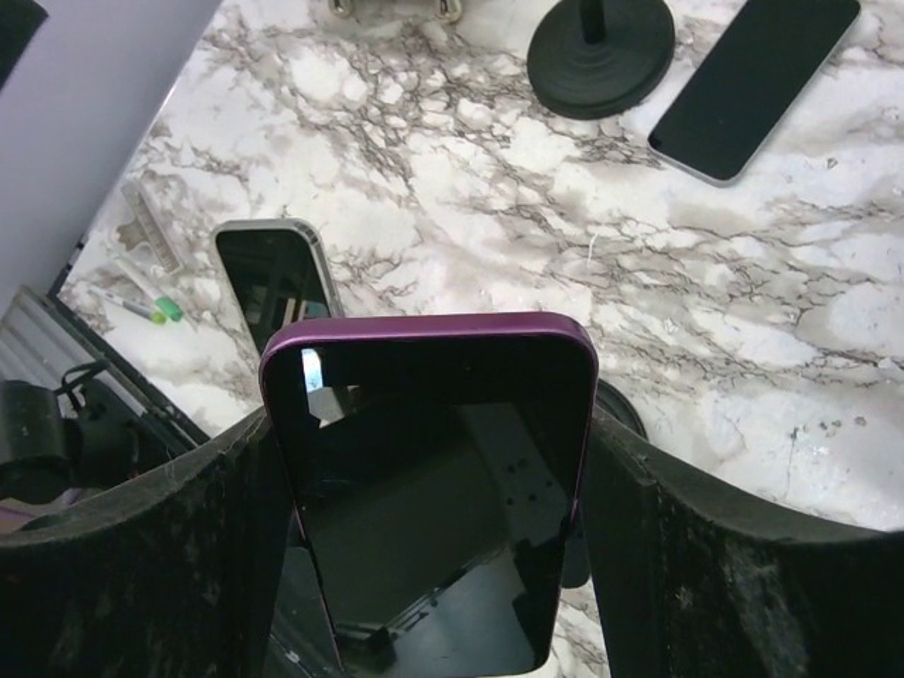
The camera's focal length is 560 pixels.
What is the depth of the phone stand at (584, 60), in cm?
42.3
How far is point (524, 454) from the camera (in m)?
0.127
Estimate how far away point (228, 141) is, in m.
0.579
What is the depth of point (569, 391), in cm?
11.7
